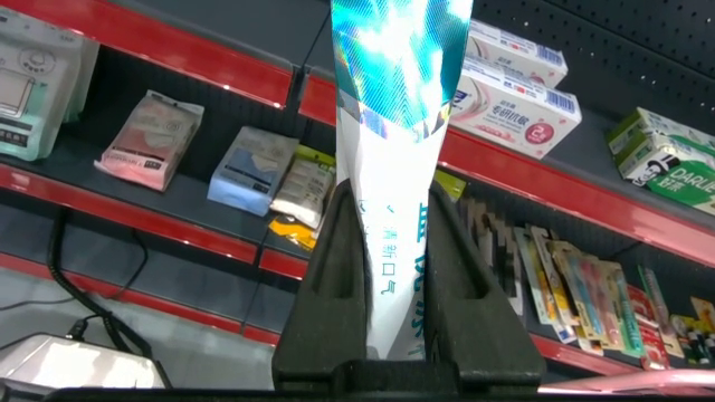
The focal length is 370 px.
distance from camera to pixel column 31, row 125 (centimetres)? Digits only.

66.1

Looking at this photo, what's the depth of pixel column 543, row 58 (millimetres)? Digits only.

414

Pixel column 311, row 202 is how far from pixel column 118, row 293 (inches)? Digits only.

27.4

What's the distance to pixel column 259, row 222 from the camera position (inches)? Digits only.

29.2

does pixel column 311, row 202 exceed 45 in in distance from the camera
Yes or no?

No.

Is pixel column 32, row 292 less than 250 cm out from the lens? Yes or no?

Yes.

